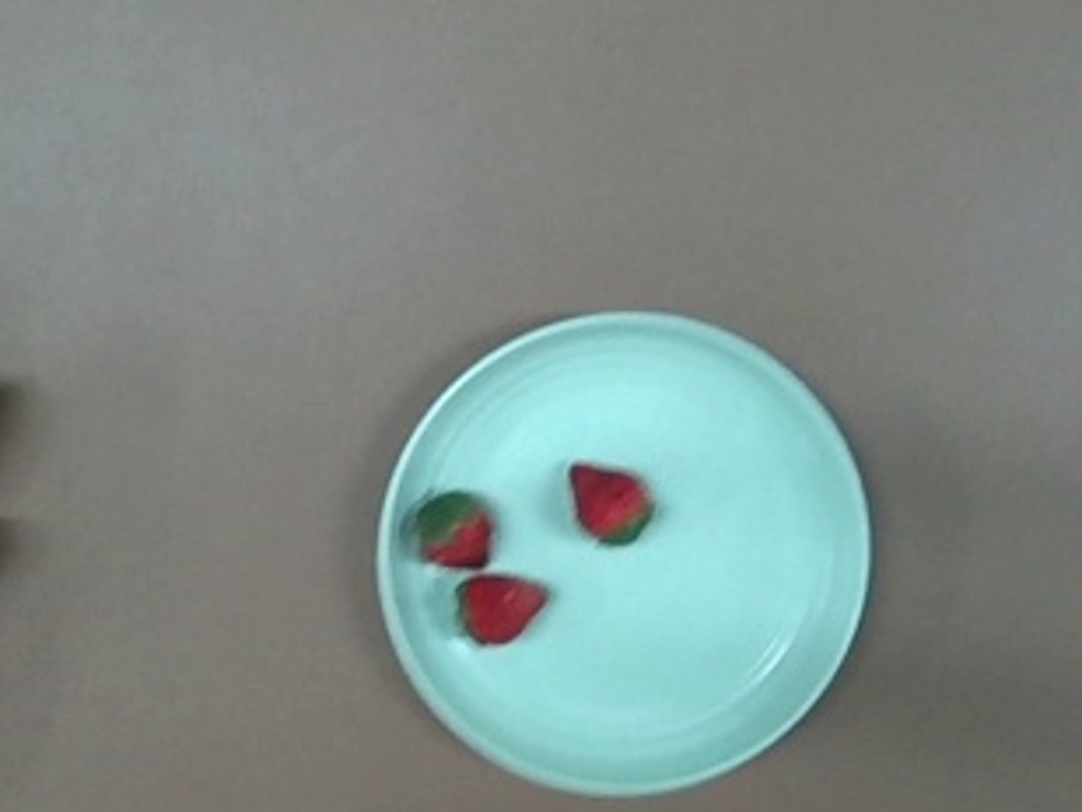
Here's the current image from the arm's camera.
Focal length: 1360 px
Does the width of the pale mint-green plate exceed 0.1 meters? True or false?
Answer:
True.
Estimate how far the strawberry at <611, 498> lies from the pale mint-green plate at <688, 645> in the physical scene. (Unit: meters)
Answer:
0.076 meters.
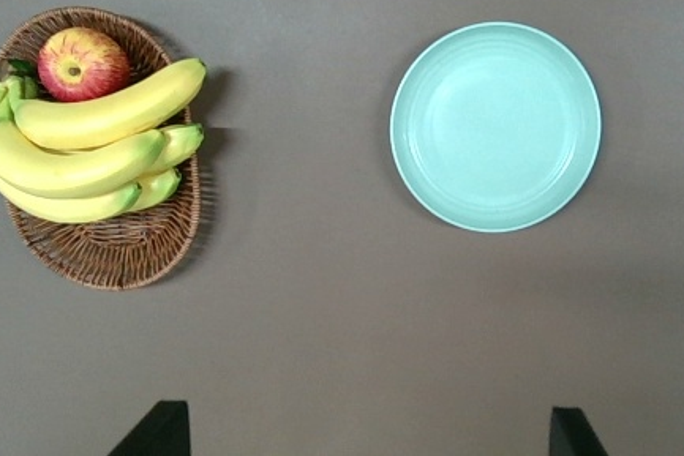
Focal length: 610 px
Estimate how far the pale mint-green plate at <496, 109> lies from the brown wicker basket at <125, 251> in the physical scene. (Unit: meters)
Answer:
0.411 meters.
